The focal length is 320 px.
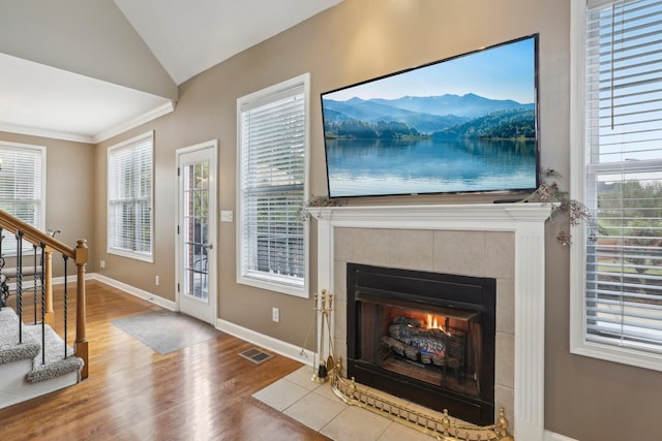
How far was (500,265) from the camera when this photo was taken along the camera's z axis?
1.86 meters

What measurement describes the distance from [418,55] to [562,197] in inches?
50.2

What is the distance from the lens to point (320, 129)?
2.71 metres

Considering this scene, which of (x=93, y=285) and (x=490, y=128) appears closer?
(x=490, y=128)

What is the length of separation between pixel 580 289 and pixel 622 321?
220mm

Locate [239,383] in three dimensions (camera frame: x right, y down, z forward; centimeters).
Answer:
(-69, 124, 246)

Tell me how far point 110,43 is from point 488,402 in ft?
16.0

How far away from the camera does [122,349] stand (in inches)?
120

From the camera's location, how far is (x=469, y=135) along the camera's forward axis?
1.93 m

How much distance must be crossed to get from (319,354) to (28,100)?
4.92 meters

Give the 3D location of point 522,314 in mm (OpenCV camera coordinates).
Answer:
(1050, 515, 1777)

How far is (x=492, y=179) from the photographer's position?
187 centimetres

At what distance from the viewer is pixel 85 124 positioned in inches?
212

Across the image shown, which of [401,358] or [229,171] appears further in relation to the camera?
[229,171]

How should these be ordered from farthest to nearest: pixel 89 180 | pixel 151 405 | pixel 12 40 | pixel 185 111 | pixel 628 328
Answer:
pixel 89 180
pixel 185 111
pixel 12 40
pixel 151 405
pixel 628 328

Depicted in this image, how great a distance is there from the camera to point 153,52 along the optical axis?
3.99 metres

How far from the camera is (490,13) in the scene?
1.92 meters

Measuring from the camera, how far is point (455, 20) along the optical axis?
2.04 m

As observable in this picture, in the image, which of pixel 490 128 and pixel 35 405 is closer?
pixel 490 128

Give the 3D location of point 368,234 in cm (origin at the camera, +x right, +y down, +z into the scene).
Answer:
(28, 11, 239)

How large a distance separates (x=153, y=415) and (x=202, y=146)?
2.78 metres

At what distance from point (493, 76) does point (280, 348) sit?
2.69 meters

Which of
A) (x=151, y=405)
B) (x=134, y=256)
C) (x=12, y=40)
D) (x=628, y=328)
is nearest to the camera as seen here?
(x=628, y=328)
